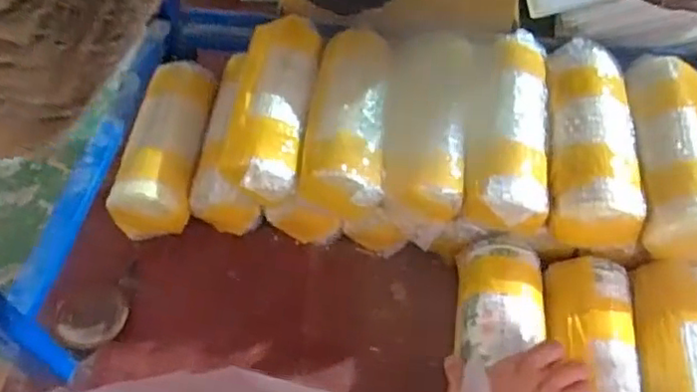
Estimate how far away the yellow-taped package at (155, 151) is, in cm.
82.5
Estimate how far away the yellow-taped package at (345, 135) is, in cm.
77.0
